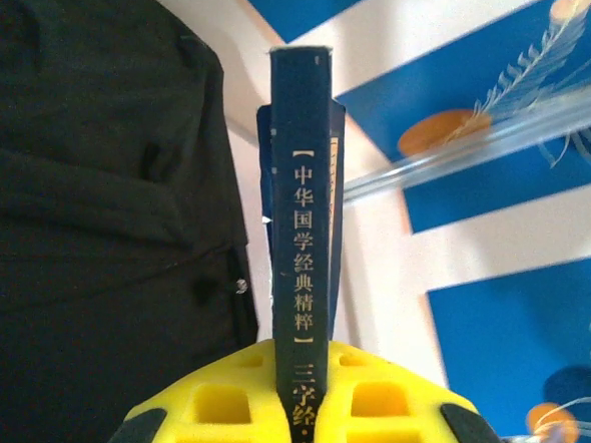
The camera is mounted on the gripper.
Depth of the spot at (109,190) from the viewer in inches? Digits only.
10.7
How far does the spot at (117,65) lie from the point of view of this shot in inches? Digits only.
12.0
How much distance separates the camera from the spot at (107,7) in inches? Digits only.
12.8
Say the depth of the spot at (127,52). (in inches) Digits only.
12.7
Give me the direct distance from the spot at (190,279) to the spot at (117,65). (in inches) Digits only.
7.2
